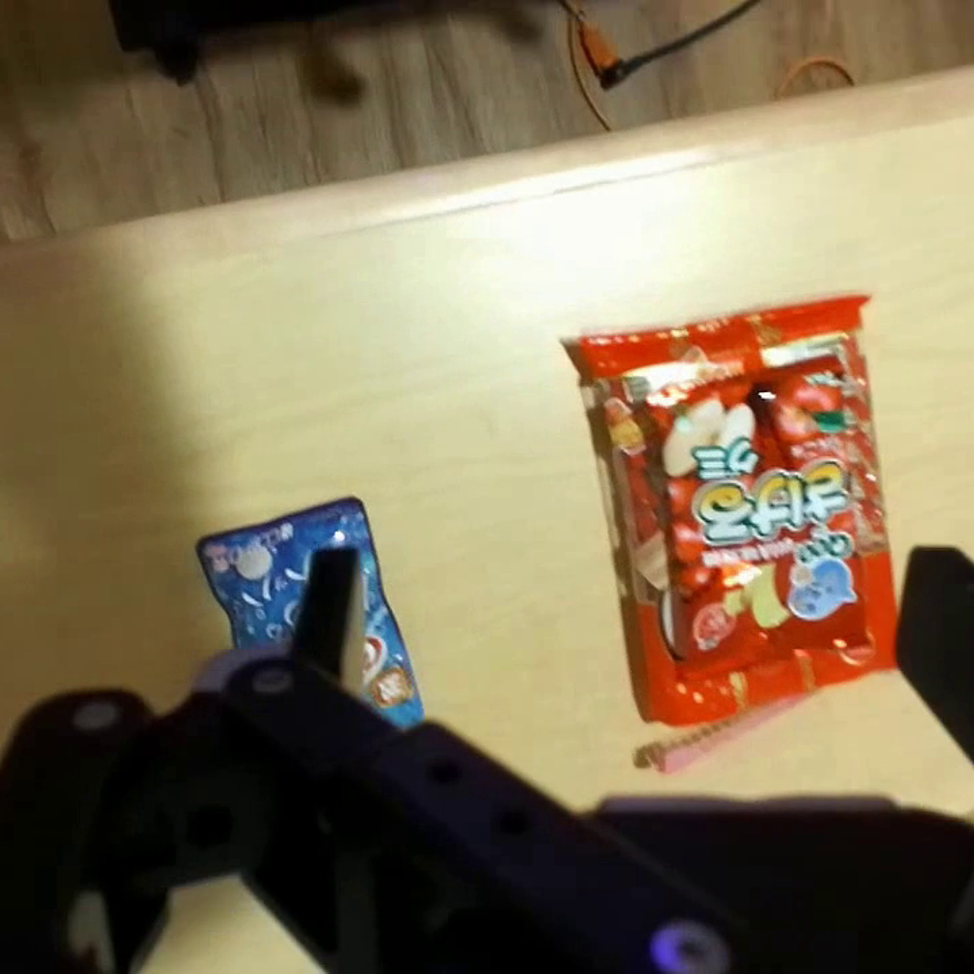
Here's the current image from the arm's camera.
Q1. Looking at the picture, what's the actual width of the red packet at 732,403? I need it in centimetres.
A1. Approximately 13.3 cm.

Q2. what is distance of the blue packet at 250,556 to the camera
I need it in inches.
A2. Approximately 19.0 in.

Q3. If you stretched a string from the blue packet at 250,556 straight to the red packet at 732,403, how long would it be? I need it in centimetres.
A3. Approximately 24.5 cm.

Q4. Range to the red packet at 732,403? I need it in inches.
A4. Approximately 18.8 in.

